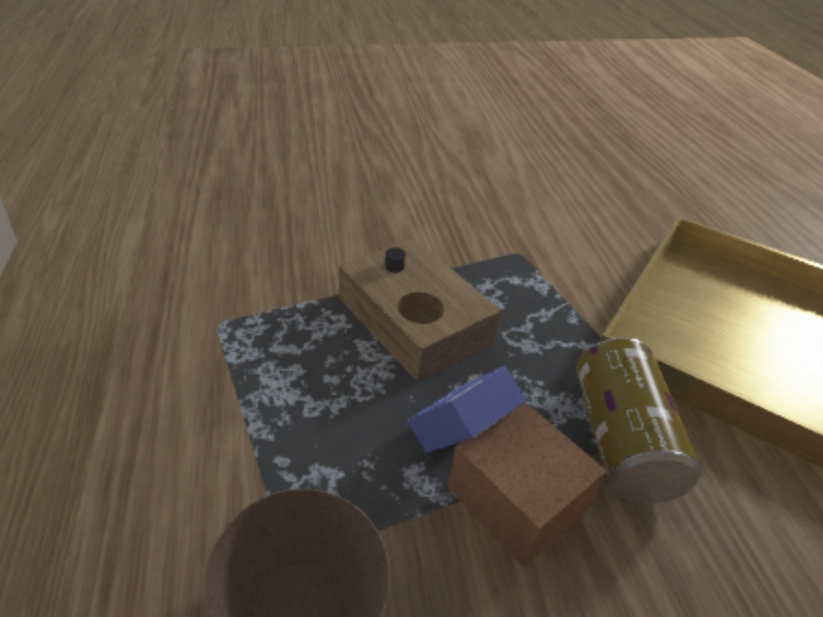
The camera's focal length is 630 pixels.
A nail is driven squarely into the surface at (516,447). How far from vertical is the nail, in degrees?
0°.

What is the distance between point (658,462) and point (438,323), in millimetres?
210 millimetres.

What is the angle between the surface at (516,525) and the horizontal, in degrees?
90°.

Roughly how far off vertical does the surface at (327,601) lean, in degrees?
90°.

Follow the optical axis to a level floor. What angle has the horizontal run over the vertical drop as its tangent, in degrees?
48°.

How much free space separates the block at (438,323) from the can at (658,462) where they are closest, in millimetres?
81 millimetres.

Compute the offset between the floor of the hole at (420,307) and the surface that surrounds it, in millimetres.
25 millimetres.

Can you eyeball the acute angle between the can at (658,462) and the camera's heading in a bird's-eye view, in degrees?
5°.

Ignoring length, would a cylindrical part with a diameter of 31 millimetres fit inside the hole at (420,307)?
Yes.

